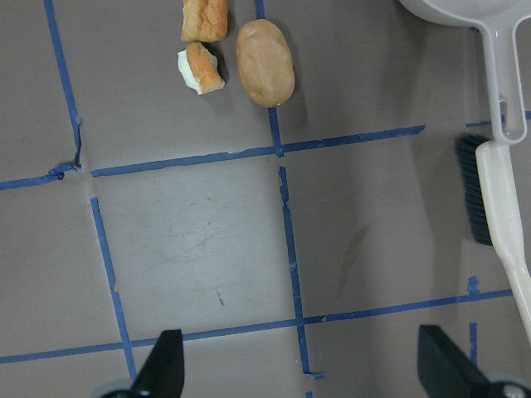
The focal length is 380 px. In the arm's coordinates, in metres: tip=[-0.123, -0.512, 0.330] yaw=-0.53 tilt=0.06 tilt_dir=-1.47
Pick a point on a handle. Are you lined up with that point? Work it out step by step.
Handle: pixel (509, 130)
Going straight down, the gripper lands at: (270, 204)
Gap right in the image ≈ 0.247 m
Gap up in the image ≈ 0.085 m
Image right, in the arm's axes = (cos(yaw), sin(yaw)) = (cos(-0.53), sin(-0.53)) = (0.863, -0.506)
Image up, in the arm's axes = (-sin(yaw), cos(yaw)) = (0.506, 0.863)
Move = gap right × image right + gap up × image up = 0.247 × (0.863, -0.506) + 0.085 × (0.506, 0.863) = (0.256, -0.052) m
Goal = tip + move = (-0.123, -0.512) + (0.256, -0.052) = (0.133, -0.564) m
Distance to move = √(0.256² + (-0.052)²) = 0.261 m
Lined up (within 0.02 m)? 0.261 ≥ 0.02, so no
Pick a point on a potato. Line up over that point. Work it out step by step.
Potato: pixel (262, 50)
Going straight down, the gripper lands at: (270, 204)
Gap right in the image ≈ -0.007 m
Gap up in the image ≈ 0.173 m
Image right, in the arm's axes = (cos(yaw), sin(yaw)) = (cos(-0.53), sin(-0.53)) = (0.863, -0.506)
Image up, in the arm's axes = (-sin(yaw), cos(yaw)) = (0.506, 0.863)
Move = gap right × image right + gap up × image up = -0.007 × (0.863, -0.506) + 0.173 × (0.506, 0.863) = (0.081, 0.153) m
Goal = tip + move = (-0.123, -0.512) + (0.081, 0.153) = (-0.042, -0.359) m
Distance to move = √(0.081² + 0.153²) = 0.173 m
Lined up before moving (within 0.02 m)? 0.173 ≥ 0.02, so no
